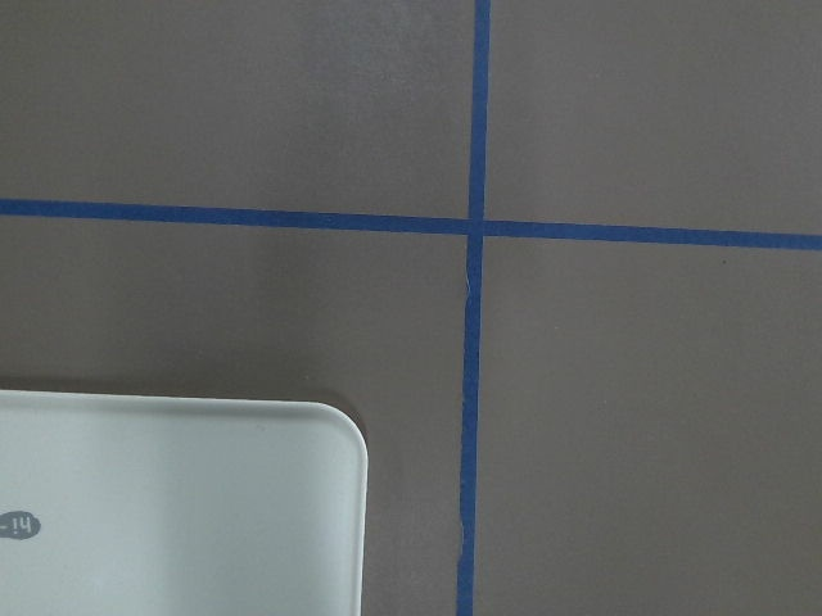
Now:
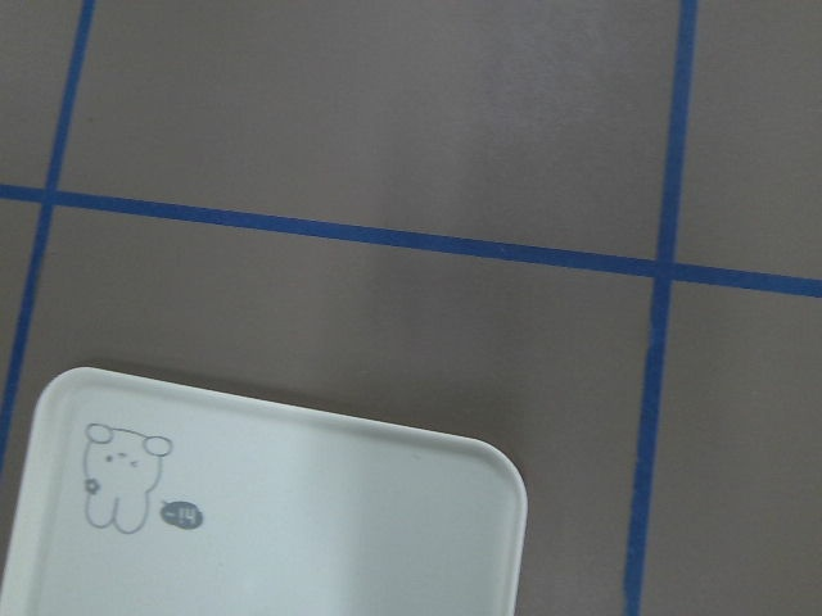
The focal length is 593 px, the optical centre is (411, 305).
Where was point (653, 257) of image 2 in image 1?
[465, 216]
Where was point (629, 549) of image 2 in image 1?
[463, 482]
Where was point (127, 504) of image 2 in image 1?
out of view
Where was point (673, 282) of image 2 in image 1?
[484, 238]
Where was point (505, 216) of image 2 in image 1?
[328, 185]
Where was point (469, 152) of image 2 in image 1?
[288, 124]
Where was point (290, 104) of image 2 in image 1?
[97, 79]
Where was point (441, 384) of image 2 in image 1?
[279, 352]
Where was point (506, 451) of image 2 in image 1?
[345, 408]
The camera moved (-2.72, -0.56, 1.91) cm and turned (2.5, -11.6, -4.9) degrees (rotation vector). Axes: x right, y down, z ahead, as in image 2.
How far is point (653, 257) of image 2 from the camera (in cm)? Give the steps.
Same point in image 1: (465, 216)
Lens distortion: small
Corrected for the turn = (465, 216) rotated by (-2.5, 11.6, 4.9) degrees = (596, 250)
Parallax in x = 596 - 653 = -57 px
Pixels from centre = 596 - 411 = 185 px
Depth = (focal length × move right - pixels from centre × move ahead) / parallax = (593 × (-2.72) - 185 × 1.91) / (-57) = (-1612.96 - 353.35) / (-57) = -1966.31 / (-57) = 34.5 cm
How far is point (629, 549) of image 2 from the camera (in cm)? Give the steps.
Same point in image 1: (463, 482)
Lens distortion: small
Corrected for the turn = (463, 482) rotated by (-2.5, 11.6, 4.9) degrees = (572, 527)
Parallax in x = 572 - 629 = -57 px
Pixels from centre = 572 - 411 = 161 px
Depth = (focal length × move right - pixels from centre × move ahead) / parallax = (593 × (-2.72) - 161 × 1.91) / (-57) = (-1612.96 - 307.51) / (-57) = -1920.47 / (-57) = 33.7 cm
